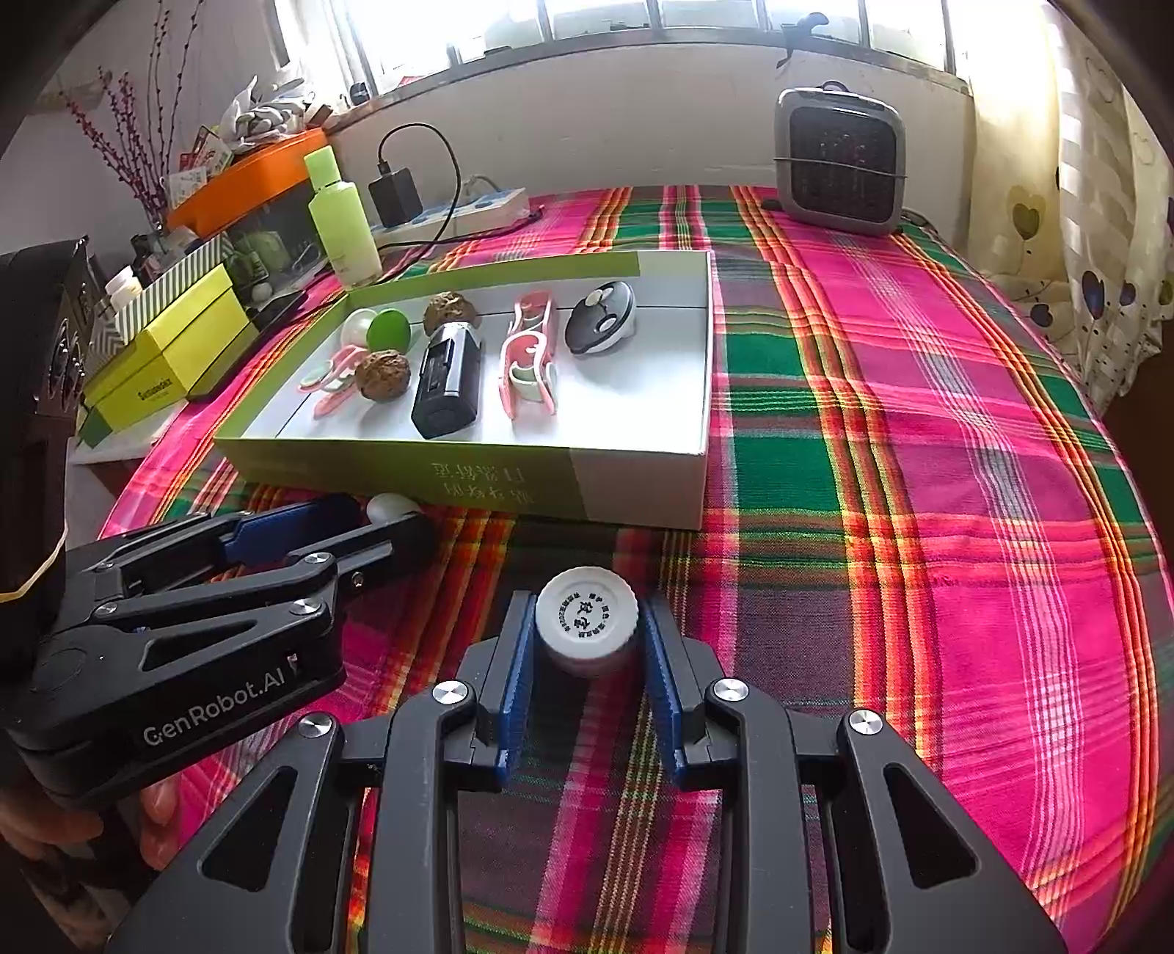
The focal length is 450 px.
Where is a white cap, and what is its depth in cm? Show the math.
Location: (585, 614)
Endpoints: (579, 675), (592, 566)
Apparent size = sqrt((592 - 579)^2 + (675 - 566)^2) = 110 px
True size ≈ 2.9 cm
Depth = focal length * true size / apparent size = 450 * 2.9 / 110 = 11.9 cm
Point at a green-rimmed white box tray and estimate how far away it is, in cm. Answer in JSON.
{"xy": [621, 452], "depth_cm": 12.3}
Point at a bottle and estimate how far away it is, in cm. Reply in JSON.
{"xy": [336, 207], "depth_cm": 31.3}
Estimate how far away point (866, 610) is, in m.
0.114
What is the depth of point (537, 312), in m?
0.223
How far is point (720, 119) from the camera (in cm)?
41.0
